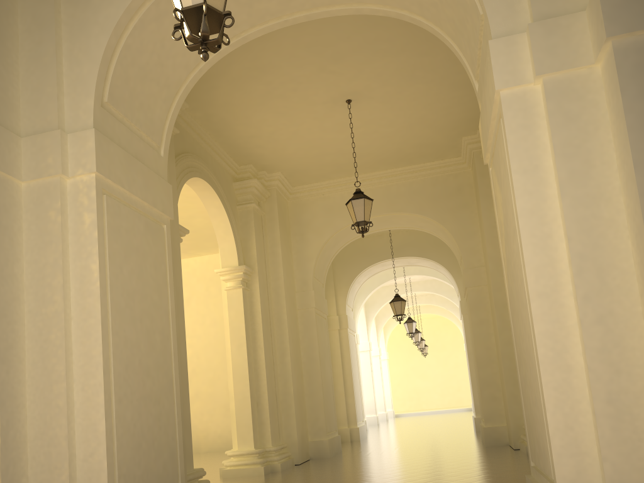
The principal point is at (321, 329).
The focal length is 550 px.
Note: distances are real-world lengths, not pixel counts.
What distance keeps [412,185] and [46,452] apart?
1049 cm

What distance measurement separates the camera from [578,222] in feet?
13.1

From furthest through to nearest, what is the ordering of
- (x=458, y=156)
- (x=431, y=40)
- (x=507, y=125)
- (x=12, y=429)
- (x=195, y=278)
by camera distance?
(x=195, y=278) > (x=458, y=156) > (x=431, y=40) > (x=12, y=429) > (x=507, y=125)

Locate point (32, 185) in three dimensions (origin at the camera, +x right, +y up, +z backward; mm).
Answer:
(-2687, 1337, -5110)

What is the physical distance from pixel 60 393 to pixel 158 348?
1.21 meters

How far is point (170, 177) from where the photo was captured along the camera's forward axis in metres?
8.28

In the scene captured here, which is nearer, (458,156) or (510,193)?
(510,193)

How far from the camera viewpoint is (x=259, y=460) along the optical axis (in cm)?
1081

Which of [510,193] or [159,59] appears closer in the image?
[510,193]

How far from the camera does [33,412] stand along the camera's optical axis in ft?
15.9

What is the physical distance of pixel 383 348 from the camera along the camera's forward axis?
34.1m

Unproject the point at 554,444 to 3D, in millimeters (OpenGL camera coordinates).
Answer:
(1672, -827, -3962)

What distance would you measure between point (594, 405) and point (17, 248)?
495 centimetres

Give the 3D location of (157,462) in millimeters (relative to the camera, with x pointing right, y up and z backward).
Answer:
(-1655, -1340, -5543)

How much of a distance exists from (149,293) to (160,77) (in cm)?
240

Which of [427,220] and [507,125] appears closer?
[507,125]

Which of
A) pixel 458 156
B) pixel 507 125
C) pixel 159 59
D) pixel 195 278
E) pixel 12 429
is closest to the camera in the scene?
pixel 507 125

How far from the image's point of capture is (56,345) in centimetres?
487

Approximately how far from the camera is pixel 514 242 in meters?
4.55

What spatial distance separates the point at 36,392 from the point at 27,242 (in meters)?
1.38

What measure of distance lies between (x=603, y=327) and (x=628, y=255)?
1.78ft

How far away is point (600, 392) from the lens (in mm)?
3837

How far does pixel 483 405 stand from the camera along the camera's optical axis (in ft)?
40.0
